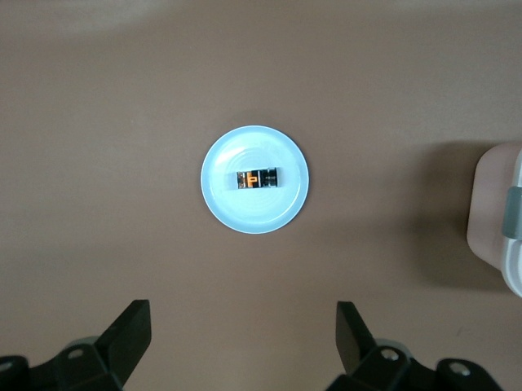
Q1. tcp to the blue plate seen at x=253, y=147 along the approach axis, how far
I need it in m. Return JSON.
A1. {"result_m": 0.391}

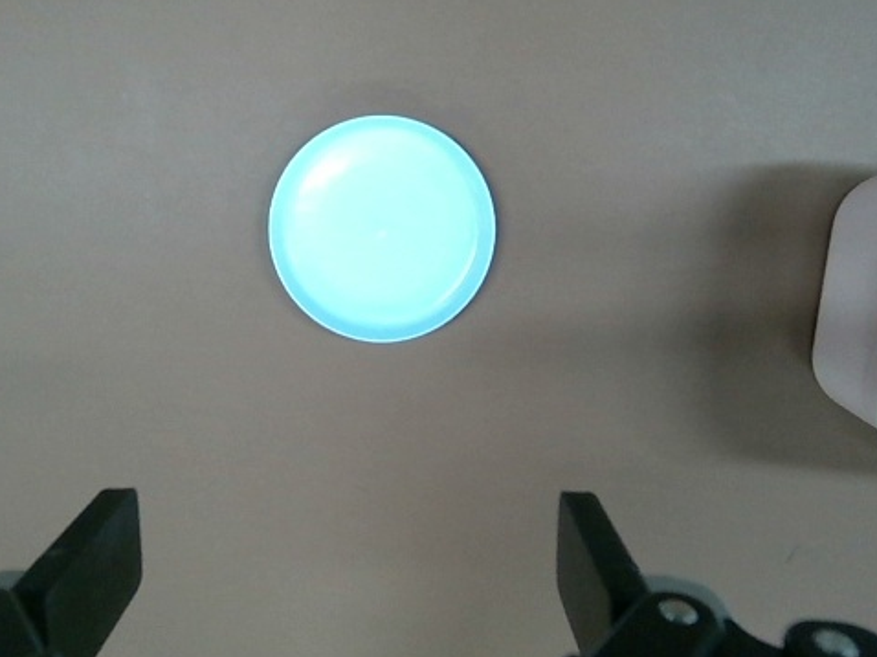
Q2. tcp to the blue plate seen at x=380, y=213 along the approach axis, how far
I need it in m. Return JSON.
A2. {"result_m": 0.434}

